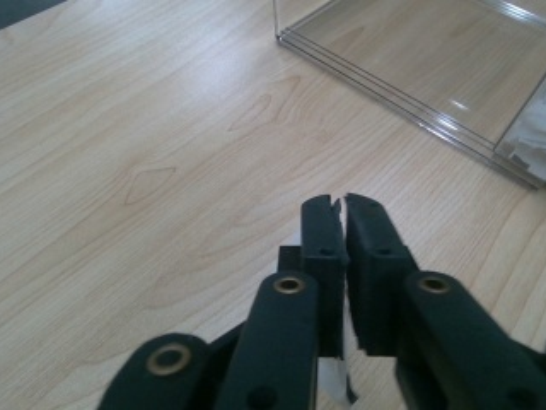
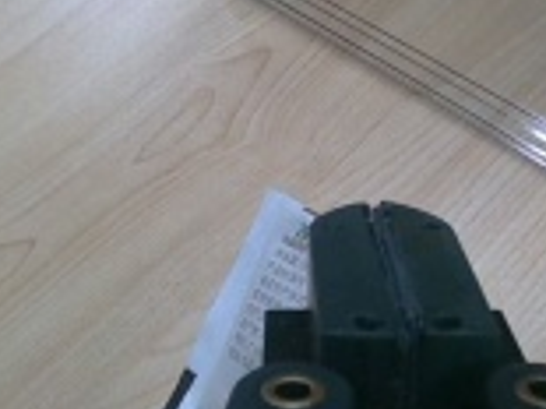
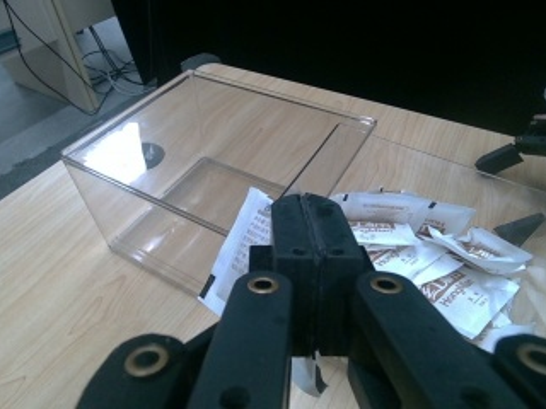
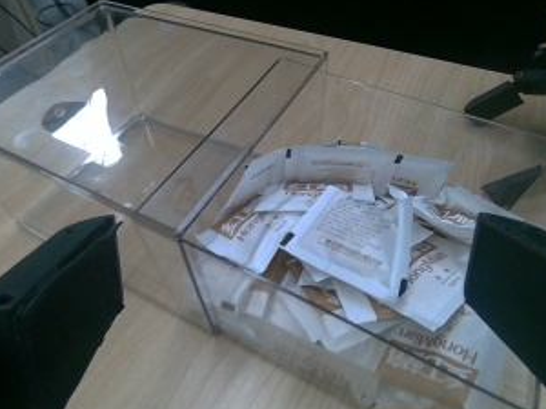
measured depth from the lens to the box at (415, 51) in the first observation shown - 24.7 centimeters
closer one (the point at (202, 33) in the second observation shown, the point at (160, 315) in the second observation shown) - The point at (160, 315) in the second observation shown
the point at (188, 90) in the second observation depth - 24.8 centimeters
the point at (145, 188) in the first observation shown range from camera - 19.6 centimeters
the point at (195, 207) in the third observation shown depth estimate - 38.1 centimeters
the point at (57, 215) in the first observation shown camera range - 19.0 centimeters
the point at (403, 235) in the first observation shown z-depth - 17.5 centimeters
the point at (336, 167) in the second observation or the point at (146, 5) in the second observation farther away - The point at (146, 5) in the second observation
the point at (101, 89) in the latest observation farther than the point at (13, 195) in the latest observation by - 9.0 centimeters
